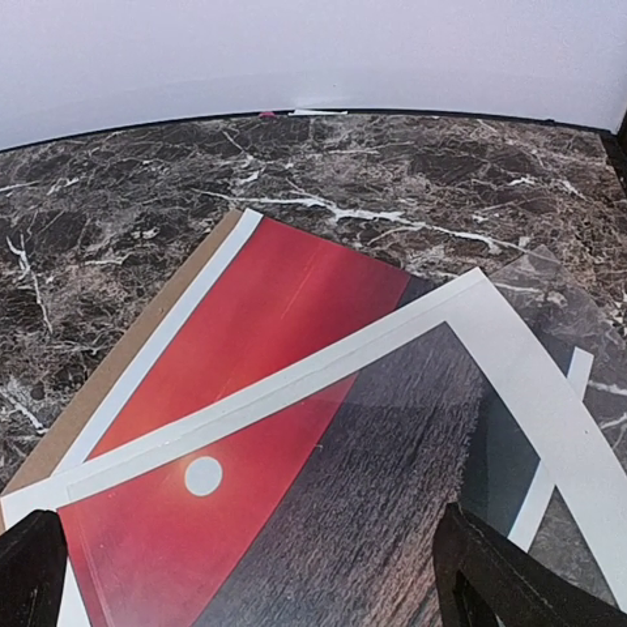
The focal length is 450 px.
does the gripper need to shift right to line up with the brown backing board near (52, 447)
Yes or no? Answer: no
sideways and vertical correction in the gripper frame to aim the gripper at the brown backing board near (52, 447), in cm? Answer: left by 15.0, down by 13.7
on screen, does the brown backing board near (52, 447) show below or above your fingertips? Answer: above
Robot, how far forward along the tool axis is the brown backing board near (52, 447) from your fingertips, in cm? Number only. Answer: 17.3
